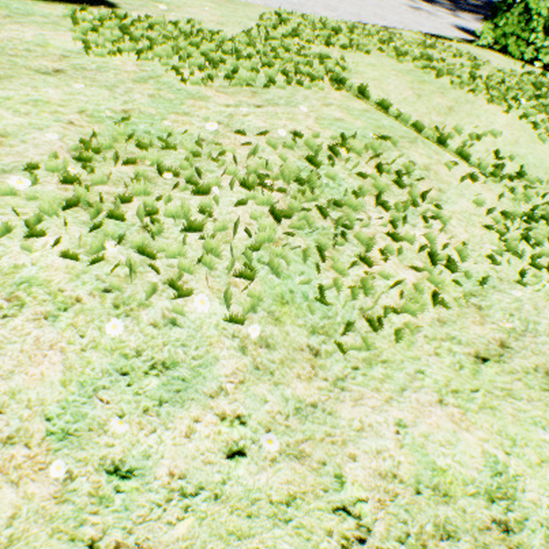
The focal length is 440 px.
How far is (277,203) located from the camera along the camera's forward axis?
103 inches

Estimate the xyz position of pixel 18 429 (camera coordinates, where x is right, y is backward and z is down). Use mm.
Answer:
(-967, -1644, 577)

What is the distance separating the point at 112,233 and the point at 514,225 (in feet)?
11.6

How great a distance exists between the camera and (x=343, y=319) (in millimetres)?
2491

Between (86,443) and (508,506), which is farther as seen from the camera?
(508,506)

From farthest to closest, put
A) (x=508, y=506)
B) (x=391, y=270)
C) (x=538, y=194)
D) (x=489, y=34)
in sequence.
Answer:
(x=489, y=34), (x=538, y=194), (x=391, y=270), (x=508, y=506)

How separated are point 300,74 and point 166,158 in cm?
221

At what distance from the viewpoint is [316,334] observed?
92.3 inches

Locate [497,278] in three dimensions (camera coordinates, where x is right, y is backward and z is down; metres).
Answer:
(1.60, -3.32, 0.01)

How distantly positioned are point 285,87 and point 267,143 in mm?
1308

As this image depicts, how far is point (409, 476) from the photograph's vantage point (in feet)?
6.59

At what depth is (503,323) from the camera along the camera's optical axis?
9.26 ft

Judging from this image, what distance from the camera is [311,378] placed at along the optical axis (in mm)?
2207

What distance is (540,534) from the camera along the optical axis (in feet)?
6.52

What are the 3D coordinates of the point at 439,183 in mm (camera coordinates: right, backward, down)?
(1351, -3657, -772)

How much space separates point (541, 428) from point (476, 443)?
0.46 metres

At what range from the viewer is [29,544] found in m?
1.42

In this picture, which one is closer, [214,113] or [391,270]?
[391,270]

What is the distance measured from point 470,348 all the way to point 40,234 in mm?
2423

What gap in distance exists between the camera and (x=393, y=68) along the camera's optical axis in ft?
17.4

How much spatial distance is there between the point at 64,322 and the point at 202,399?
66 cm

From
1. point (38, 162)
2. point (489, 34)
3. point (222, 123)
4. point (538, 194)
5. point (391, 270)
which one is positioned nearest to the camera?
point (38, 162)

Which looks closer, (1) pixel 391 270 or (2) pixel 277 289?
(2) pixel 277 289
